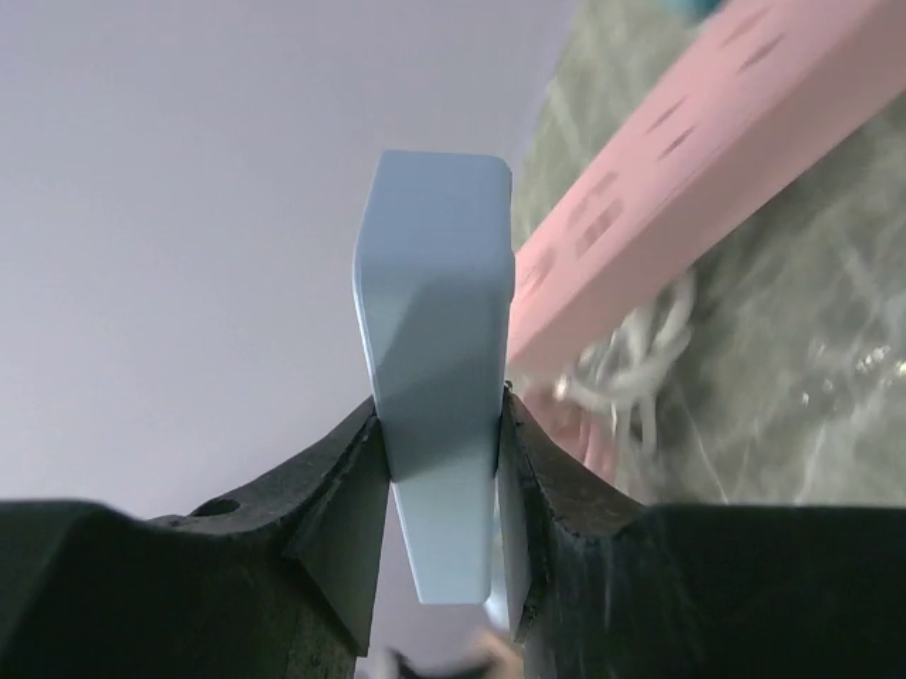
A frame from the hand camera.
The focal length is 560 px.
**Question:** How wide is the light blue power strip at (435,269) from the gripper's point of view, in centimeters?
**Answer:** 2.7 centimeters

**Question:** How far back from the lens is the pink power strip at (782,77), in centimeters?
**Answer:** 13.1 centimeters

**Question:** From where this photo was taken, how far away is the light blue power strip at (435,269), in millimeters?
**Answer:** 98 millimeters

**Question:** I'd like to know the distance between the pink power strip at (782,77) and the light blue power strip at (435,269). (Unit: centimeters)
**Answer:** 10.0 centimeters

